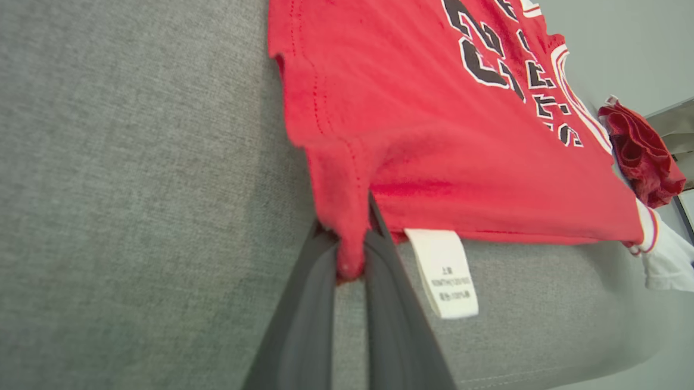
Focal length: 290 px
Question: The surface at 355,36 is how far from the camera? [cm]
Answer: approximately 15.2 cm

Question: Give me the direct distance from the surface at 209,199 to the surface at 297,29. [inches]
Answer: approximately 3.5 in

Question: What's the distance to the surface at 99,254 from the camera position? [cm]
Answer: approximately 8.5 cm

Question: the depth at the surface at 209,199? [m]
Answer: approximately 0.103 m

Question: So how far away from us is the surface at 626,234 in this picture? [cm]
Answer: approximately 22.6 cm

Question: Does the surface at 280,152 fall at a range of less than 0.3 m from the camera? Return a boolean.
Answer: true

